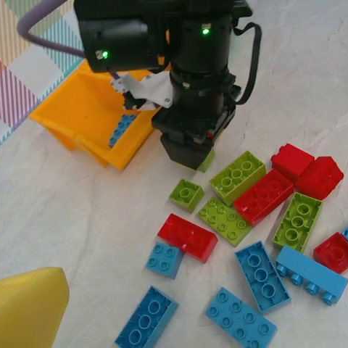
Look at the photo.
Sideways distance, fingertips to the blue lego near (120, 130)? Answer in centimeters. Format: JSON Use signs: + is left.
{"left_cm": 13.7}
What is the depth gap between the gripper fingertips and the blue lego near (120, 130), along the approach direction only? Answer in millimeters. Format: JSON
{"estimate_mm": 371}
